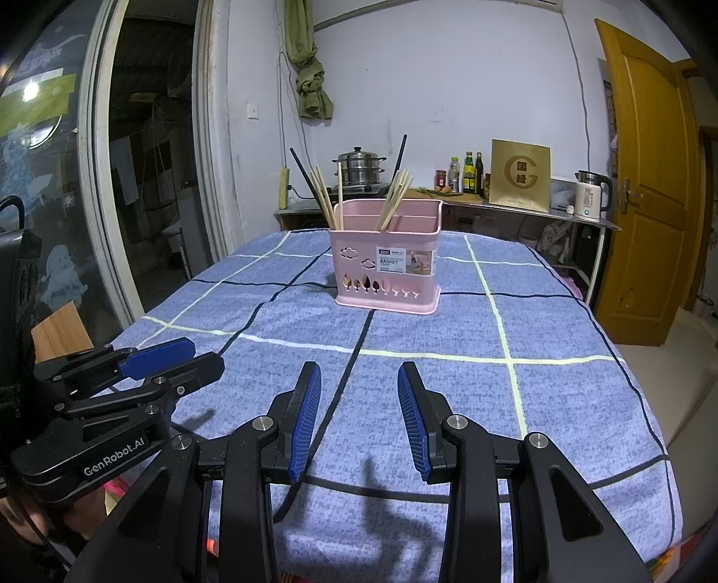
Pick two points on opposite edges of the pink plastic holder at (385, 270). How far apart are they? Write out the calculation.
Actual size ≈ 13.9 cm
Edges: (332, 255), (435, 257)
Apparent size = sqrt((435 - 332)^2 + (257 - 255)^2) = 103 px
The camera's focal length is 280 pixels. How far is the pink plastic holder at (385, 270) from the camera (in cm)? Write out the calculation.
Depth = focal length * actual size / apparent size = 280 * 13.9 / 103 = 37.8 cm
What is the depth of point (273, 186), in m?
1.393
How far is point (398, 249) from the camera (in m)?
0.337
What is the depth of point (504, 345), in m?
0.283
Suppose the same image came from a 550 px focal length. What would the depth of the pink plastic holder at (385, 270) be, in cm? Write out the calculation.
Depth = focal length * actual size / apparent size = 550 * 13.9 / 103 = 74.2 cm
